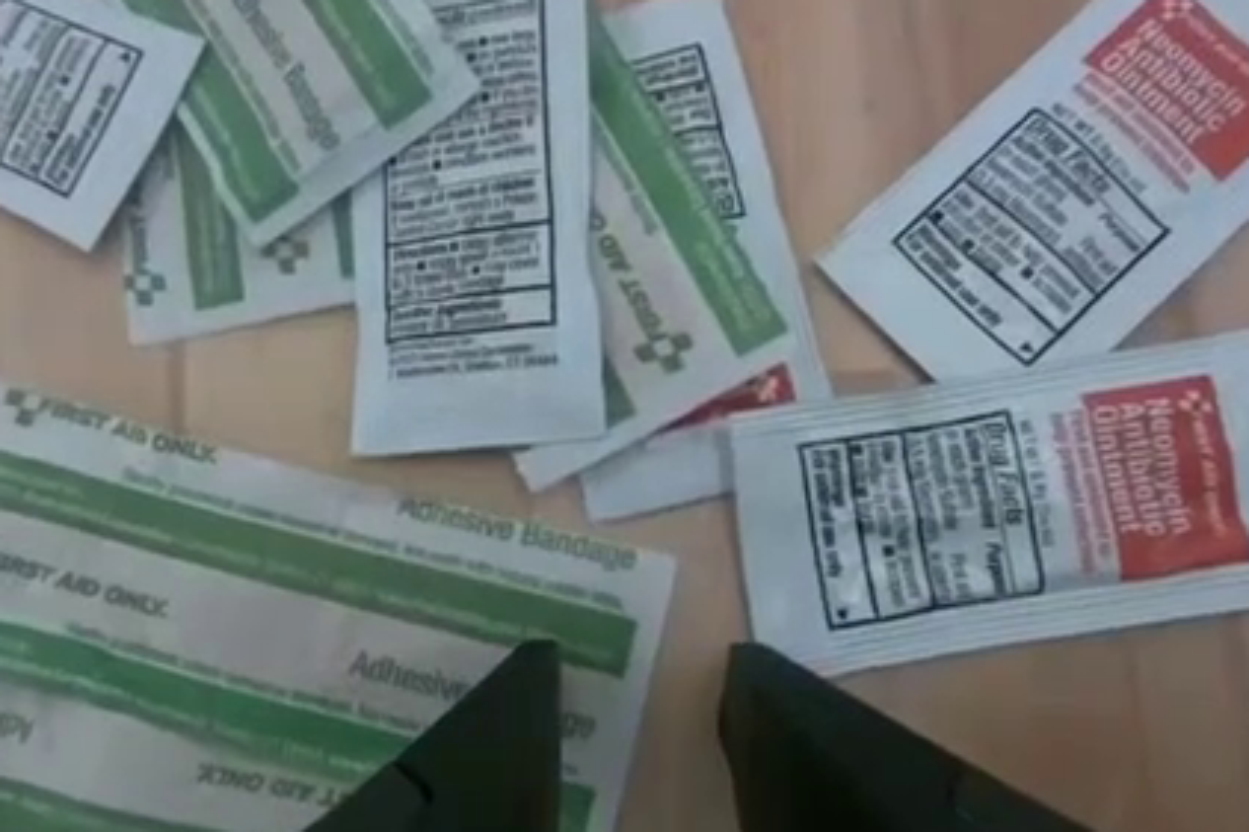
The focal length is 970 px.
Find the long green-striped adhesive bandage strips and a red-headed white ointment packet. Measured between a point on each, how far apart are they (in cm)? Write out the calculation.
Long green-striped adhesive bandage strips: pixel (273, 584), depth ≈ 10.8 cm
Red-headed white ointment packet: pixel (1028, 498), depth ≈ 10.1 cm
Offset across the image ≈ 8.2 cm
Depth offset = 10.8 − 10.1 = 0.7 cm
Distance = √(offset across the image² + depth offset²) = √(8.2² + 0.7²) = 8.2 cm
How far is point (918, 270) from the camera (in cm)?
10.3
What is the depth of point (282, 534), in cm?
10.8
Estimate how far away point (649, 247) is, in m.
0.11
